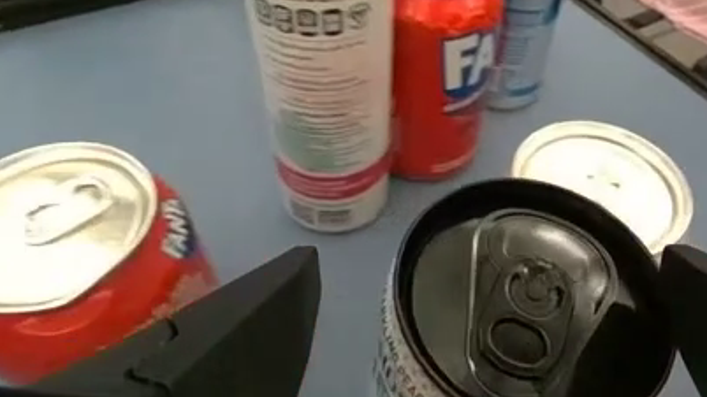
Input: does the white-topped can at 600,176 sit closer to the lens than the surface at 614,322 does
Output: nope
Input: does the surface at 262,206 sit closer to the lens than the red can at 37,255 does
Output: nope
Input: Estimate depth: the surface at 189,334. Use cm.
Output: Roughly 7 cm from the viewpoint.
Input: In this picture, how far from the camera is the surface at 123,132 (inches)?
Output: About 14 in.
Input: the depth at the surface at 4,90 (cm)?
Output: Looks like 39 cm.
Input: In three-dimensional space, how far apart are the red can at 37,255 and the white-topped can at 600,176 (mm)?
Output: Close to 162 mm.
